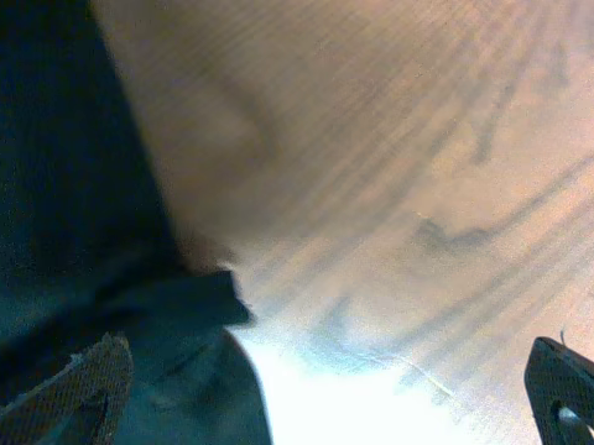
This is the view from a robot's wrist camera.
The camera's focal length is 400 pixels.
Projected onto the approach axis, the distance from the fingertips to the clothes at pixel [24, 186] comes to 6.3 cm.
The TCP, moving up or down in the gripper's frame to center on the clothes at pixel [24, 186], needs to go 2.3 cm up.
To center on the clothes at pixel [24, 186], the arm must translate left.
